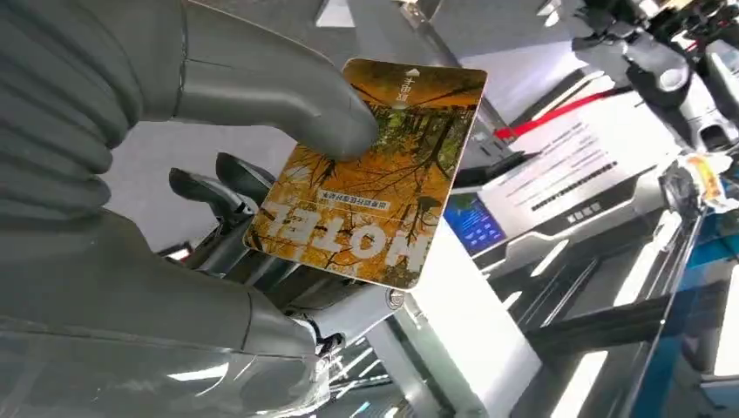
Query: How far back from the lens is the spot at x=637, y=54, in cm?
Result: 152.4 centimeters.
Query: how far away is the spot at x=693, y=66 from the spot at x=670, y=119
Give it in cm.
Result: 22.2 centimeters.
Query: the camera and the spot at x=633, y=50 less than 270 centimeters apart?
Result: Yep.
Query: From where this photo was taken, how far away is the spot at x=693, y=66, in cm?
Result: 148.9 centimeters.
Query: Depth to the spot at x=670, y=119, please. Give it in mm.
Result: 1618 millimeters.
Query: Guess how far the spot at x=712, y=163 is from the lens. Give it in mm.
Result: 1667 millimeters.
